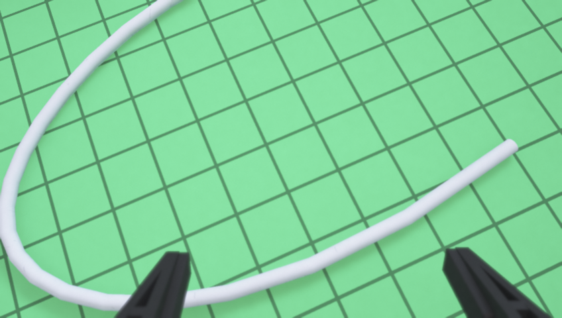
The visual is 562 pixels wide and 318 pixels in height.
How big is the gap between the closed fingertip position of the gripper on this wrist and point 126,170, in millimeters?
78

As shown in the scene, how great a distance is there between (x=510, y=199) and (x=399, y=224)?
0.124ft

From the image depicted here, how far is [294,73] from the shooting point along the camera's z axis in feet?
0.538

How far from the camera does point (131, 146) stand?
0.157 metres

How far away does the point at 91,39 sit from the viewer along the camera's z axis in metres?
0.172

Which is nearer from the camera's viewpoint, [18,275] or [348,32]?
[18,275]

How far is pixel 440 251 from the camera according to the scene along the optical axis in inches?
5.56

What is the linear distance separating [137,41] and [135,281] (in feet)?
0.285

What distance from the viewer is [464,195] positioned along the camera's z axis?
0.481 feet

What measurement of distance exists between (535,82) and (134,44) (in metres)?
0.143

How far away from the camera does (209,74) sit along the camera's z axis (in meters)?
0.165

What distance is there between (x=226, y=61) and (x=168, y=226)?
0.204 ft

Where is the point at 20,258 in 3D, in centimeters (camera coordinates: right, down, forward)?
(-8.0, 3.0, 14.1)

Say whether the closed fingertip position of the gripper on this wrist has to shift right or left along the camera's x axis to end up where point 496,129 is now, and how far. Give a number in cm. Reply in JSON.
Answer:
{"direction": "right", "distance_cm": 6.3}

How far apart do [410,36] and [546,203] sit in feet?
0.237

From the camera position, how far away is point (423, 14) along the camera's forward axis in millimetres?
170

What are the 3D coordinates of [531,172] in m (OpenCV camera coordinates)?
(0.081, 0.004, 0.148)

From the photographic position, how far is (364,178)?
5.90 inches

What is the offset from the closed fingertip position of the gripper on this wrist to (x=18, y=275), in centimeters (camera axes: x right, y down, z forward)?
(-9.1, 1.3, 3.6)

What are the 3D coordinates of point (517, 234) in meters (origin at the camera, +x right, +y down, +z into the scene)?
(0.073, 0.023, 0.142)

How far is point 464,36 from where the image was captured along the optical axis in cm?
16.6
